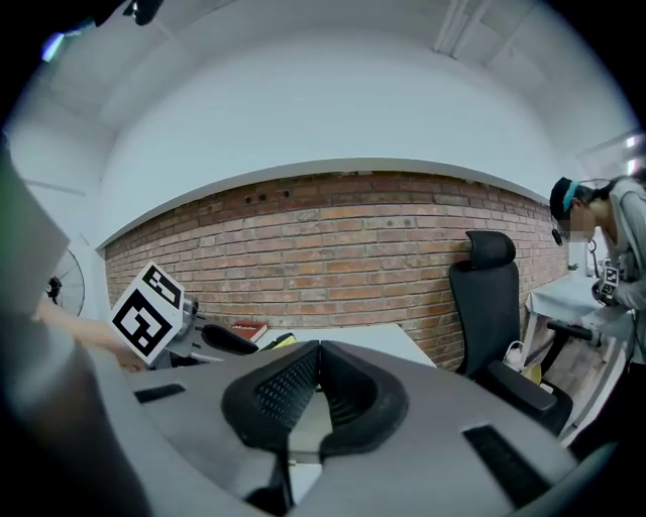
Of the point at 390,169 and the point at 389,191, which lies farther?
the point at 389,191

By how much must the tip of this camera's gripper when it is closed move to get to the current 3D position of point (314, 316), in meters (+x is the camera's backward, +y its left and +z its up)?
(-0.528, 0.033, -0.185)

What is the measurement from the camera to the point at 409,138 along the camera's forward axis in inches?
18.26

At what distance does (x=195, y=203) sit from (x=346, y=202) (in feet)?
2.64

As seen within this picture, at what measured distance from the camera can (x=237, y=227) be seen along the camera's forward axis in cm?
64.9

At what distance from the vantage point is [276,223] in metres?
0.64

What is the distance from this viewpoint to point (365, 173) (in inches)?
23.79

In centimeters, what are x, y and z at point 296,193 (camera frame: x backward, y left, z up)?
(-62.8, 11.9, 29.6)

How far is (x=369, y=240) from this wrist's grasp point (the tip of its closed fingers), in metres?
0.56

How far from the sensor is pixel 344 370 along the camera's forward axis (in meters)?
0.08

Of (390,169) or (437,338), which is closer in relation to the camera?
(390,169)

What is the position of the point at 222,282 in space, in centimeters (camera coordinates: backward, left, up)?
(-66.1, 49.1, -10.2)

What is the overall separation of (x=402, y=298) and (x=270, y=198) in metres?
0.73

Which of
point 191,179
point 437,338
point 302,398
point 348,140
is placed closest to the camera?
point 302,398

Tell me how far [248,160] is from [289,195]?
8.73 inches

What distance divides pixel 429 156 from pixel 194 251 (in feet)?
3.88

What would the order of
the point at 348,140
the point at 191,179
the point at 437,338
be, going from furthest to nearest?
the point at 437,338
the point at 191,179
the point at 348,140

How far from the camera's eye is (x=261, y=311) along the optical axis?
0.65 meters

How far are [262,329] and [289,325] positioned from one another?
11.6 cm

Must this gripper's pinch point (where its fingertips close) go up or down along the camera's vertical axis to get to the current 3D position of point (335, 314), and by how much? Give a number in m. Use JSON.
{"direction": "down", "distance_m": 0.174}

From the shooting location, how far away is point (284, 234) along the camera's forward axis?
636 mm

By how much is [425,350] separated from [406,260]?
0.47m

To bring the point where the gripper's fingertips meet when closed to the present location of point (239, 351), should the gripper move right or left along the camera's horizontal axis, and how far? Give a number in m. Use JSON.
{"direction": "left", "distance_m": 0.119}

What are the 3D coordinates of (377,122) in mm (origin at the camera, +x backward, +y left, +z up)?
(-470, -214, 556)

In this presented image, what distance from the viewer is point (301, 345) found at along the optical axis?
0.318 ft

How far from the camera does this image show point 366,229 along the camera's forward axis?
61.3 centimetres
